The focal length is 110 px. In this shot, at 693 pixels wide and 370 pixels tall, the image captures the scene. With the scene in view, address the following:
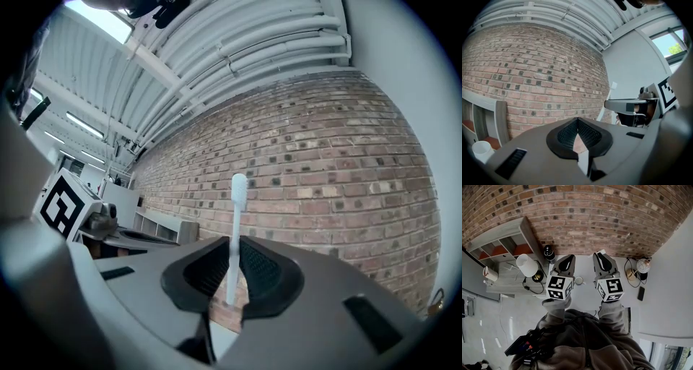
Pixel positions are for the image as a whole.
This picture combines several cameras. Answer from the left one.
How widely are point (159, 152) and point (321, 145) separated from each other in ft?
6.359

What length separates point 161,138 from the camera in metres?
1.698

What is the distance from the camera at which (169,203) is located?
0.857 m

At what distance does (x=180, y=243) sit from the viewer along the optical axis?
48.8cm

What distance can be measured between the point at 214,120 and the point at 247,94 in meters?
0.392

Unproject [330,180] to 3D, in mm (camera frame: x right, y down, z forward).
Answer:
(391, -15, 364)

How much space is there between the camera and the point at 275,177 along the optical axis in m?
0.488

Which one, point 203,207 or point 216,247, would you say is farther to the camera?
point 203,207

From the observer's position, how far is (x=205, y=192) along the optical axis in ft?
2.241

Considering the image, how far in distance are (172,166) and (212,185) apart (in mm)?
685

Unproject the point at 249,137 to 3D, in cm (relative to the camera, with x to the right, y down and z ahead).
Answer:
(9.4, -29.0, 65.3)

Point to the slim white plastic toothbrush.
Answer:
(236, 217)

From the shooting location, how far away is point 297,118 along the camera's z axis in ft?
1.724

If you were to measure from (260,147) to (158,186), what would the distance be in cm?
115.7

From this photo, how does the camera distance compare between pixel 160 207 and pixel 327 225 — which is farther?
pixel 160 207

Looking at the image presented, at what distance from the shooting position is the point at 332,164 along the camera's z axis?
0.372 meters

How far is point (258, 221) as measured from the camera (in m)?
0.462

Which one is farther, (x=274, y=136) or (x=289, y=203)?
(x=274, y=136)
